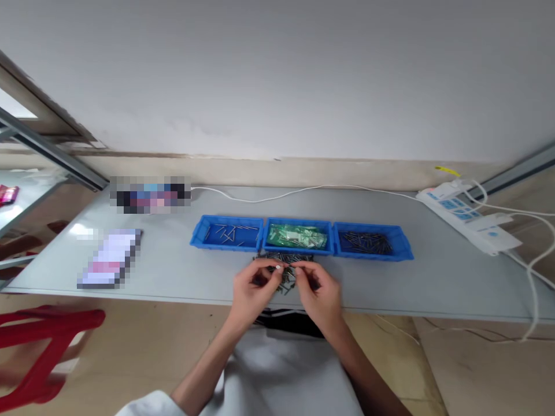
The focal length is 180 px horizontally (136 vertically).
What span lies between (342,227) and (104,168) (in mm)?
665

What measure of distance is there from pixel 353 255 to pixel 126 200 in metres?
0.54

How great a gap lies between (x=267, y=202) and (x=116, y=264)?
41.5 centimetres

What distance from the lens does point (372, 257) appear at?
0.39 meters

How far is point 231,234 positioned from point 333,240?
9.15 inches

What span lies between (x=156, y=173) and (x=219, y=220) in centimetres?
26.2

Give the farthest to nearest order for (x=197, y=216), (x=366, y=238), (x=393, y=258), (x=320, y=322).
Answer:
(x=197, y=216) → (x=366, y=238) → (x=393, y=258) → (x=320, y=322)

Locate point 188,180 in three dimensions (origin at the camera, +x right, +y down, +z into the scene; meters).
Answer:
(-0.243, -0.097, 0.481)

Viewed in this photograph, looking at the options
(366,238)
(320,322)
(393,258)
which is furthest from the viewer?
(366,238)

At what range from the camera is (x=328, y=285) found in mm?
300

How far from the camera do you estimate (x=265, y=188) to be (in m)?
0.56

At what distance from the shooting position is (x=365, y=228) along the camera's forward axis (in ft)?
1.42

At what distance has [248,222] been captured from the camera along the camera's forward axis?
44.0 centimetres

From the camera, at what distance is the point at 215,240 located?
0.42m

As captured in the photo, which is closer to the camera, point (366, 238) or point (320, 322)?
point (320, 322)

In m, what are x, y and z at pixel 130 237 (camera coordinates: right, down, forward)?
(-0.364, 0.096, 0.429)

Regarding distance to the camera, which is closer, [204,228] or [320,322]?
[320,322]

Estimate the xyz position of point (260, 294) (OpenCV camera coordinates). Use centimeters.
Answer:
(-2.9, 18.9, 29.7)

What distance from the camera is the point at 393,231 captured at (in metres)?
0.42

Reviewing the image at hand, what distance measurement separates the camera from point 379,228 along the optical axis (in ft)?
1.42

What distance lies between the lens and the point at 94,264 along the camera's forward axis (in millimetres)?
370

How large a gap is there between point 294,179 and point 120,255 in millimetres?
500

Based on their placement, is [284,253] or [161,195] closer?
[284,253]
